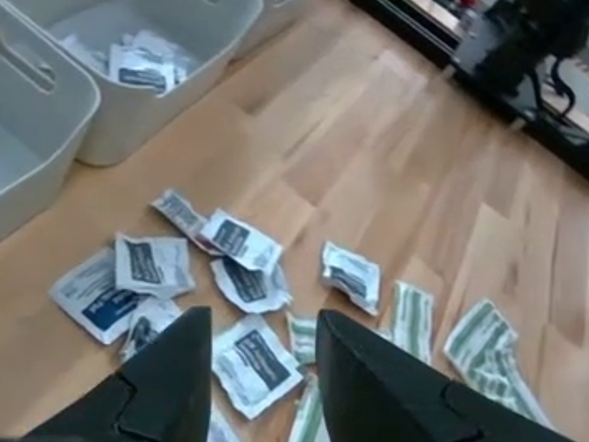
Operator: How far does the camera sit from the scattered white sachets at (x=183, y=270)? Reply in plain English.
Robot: The depth at the scattered white sachets at (x=183, y=270) is 34.1 centimetres.
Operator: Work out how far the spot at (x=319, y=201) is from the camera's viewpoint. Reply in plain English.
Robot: The spot at (x=319, y=201) is at a depth of 45.4 centimetres.
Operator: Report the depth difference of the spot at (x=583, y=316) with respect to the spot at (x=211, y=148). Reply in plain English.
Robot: The spot at (x=583, y=316) is more remote from the camera than the spot at (x=211, y=148) by 11.3 centimetres.
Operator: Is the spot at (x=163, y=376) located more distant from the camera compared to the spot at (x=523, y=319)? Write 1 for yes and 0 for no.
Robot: 0
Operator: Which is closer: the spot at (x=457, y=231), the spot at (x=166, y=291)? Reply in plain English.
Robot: In this photo, of the spot at (x=457, y=231) and the spot at (x=166, y=291), the one closer to the camera is the spot at (x=166, y=291).
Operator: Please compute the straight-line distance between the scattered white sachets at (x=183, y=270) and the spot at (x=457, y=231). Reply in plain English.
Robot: The distance separating the scattered white sachets at (x=183, y=270) and the spot at (x=457, y=231) is roughly 28.8 centimetres.
